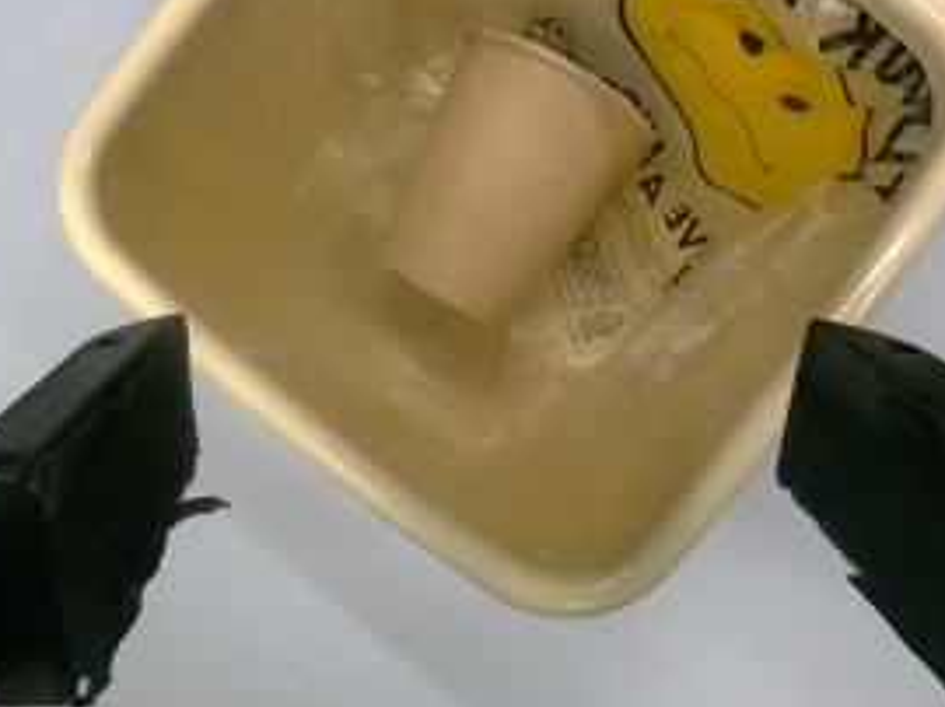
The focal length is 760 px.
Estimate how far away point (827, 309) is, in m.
0.158
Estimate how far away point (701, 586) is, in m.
0.295
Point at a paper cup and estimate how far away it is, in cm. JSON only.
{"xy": [540, 134], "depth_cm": 23.4}
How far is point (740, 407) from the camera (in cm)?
16.0
